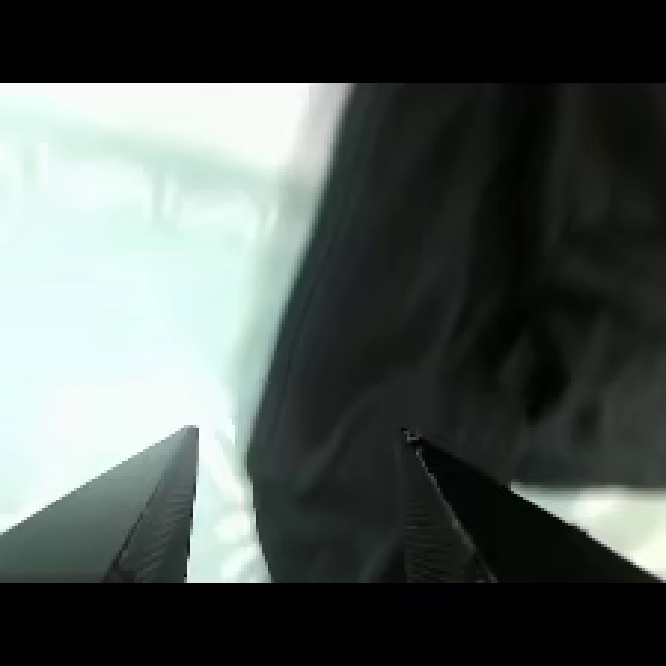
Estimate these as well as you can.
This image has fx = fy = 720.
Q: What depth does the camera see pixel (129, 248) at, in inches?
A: The range from the camera to pixel (129, 248) is 8.3 inches.
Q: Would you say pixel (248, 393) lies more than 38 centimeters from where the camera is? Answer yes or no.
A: No.
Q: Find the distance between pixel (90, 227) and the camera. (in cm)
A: Pixel (90, 227) is at a depth of 20.0 centimeters.
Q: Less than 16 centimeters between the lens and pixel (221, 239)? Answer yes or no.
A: No.
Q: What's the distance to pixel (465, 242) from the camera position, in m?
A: From the viewpoint of this photo, pixel (465, 242) is 0.291 meters away.
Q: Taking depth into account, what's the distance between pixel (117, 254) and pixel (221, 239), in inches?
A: The 3D distance between pixel (117, 254) and pixel (221, 239) comes to 1.3 inches.
